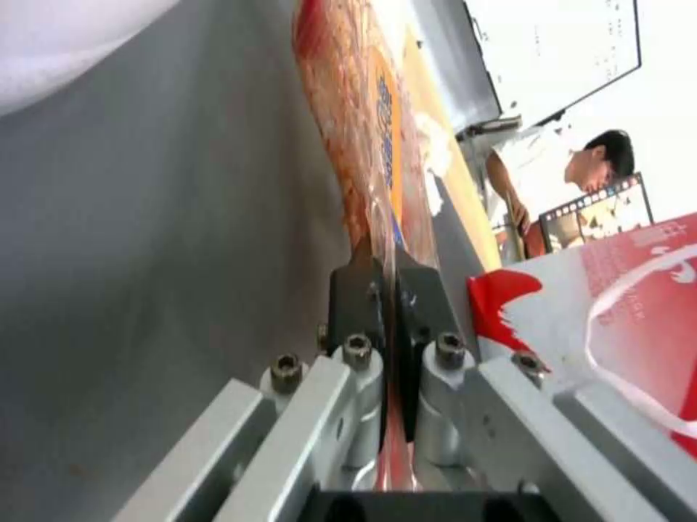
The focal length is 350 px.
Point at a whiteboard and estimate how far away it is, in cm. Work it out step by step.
Position in the image: (550, 51)
Endpoints: (484, 63), (640, 63)
Size in pixels = 640 − 484 = 156 px
Real size ≈ 115.6 cm
Distance = focal length × real size / size in pixels = 350 × 115.6 / 156 = 259.4 cm
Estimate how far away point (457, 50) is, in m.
2.80
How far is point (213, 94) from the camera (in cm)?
14.3
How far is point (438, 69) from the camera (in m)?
2.89
